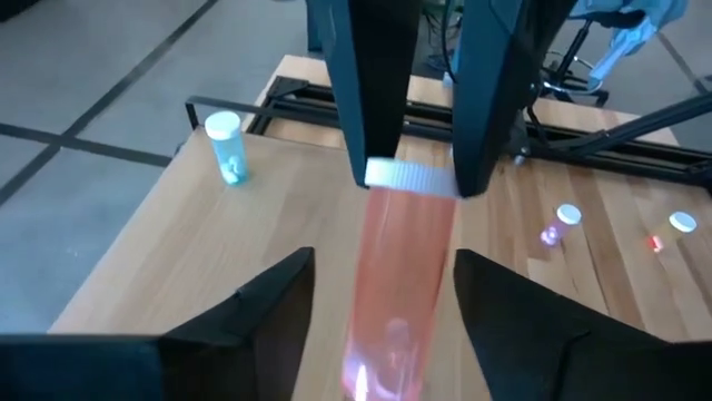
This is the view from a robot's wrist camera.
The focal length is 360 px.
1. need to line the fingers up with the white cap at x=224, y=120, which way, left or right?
left
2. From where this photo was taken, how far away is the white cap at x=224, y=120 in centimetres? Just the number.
28.4
